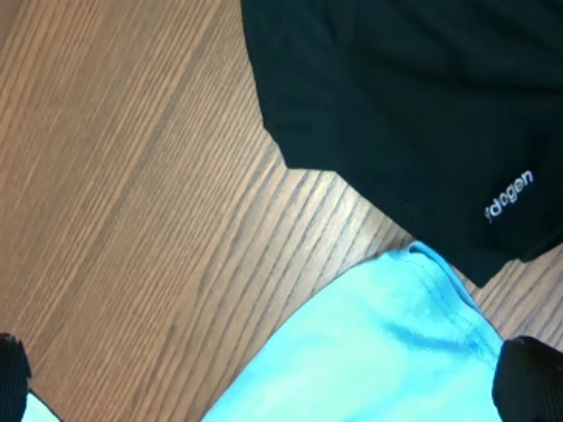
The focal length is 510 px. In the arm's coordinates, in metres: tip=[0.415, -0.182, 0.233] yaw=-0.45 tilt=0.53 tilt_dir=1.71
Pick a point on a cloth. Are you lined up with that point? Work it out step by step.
Cloth: at (504, 47)
Where the gripper would land: (378, 235)
Gap right in the picture ≈ 0.071 m
Gap up in the picture ≈ 0.110 m
Picture right, in the arm's axes = (cos(yaw), sin(yaw)) = (cos(-0.45), sin(-0.45)) = (0.900, -0.435)
Picture up, in the arm's axes = (-sin(yaw), cos(yaw)) = (0.435, 0.900)
Move = gap right × picture right + gap up × picture up = 0.071 × (0.900, -0.435) + 0.110 × (0.435, 0.900) = (0.112, 0.068) m
Target = tip + move = (0.415, -0.182) + (0.112, 0.068) = (0.527, -0.114) m
Distance to move = √(0.112² + 0.068²) = 0.131 m
Lined up (within 0.02 m)? 0.131 ≥ 0.02, so no
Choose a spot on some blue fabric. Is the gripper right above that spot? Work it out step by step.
Blue fabric: at (363, 383)
Where the gripper would land: (378, 235)
Gap right in the picture ≈ -0.008 m
Gap up in the picture ≈ -0.095 m
Picture right, in the arm's axes = (cos(yaw), sin(yaw)) = (cos(-0.45), sin(-0.45)) = (0.900, -0.435)
Picture up, in the arm's axes = (-sin(yaw), cos(yaw)) = (0.435, 0.900)
Move = gap right × picture right + gap up × picture up = -0.008 × (0.900, -0.435) + (-0.095) × (0.435, 0.900) = (-0.049, -0.082) m
Target = tip + move = (0.415, -0.182) + (-0.049, -0.082) = (0.366, -0.264) m
Distance to move = √((-0.049)² + (-0.082)²) = 0.096 m
Lined up (within 0.02 m)? 0.096 ≥ 0.02, so no
